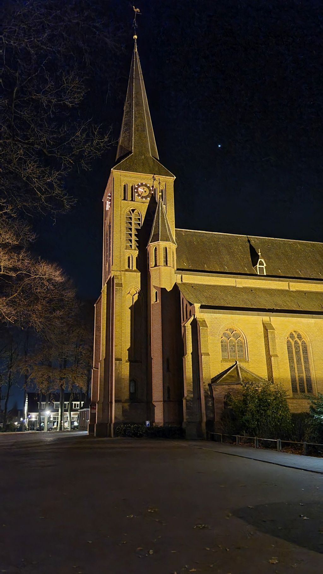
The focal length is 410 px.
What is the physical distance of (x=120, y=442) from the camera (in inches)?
959

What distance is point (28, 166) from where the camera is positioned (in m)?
9.81

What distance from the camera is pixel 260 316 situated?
31406 mm

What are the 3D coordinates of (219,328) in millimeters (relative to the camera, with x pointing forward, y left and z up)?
(30359, -4220, -3075)

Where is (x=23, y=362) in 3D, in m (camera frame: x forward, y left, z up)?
(41.78, 13.95, -7.61)

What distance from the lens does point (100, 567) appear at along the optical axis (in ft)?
15.5

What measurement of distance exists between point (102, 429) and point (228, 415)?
1155cm

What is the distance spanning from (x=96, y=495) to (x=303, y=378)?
25.7 metres

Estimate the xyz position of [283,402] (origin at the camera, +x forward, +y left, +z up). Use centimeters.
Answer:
(2317, -682, -644)

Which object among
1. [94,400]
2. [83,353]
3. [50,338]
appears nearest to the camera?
[50,338]

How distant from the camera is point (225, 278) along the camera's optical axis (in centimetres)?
3622

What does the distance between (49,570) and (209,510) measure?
3.30m

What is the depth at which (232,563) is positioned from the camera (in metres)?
4.80

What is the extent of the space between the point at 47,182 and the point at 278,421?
57.9 feet

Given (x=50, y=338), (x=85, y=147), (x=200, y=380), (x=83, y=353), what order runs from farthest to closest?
(x=83, y=353)
(x=200, y=380)
(x=50, y=338)
(x=85, y=147)

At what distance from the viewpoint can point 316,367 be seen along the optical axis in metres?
31.6

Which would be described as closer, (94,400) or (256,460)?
(256,460)

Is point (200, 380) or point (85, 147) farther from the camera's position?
point (200, 380)

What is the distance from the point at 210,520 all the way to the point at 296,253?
126ft

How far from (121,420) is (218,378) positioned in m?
8.20

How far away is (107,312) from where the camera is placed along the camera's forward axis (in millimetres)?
35531

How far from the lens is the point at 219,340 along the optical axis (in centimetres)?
3016

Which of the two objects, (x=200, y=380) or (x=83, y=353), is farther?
(x=83, y=353)
